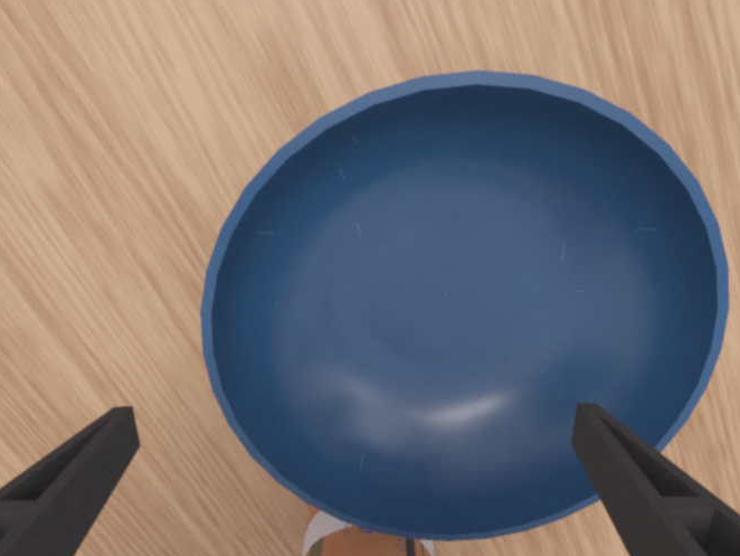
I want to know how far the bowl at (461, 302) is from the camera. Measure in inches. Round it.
7
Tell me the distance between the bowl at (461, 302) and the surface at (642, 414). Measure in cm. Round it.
7
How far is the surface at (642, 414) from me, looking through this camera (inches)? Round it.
6
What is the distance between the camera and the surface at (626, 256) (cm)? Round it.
16
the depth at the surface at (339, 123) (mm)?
123
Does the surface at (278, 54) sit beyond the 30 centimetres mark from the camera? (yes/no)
No
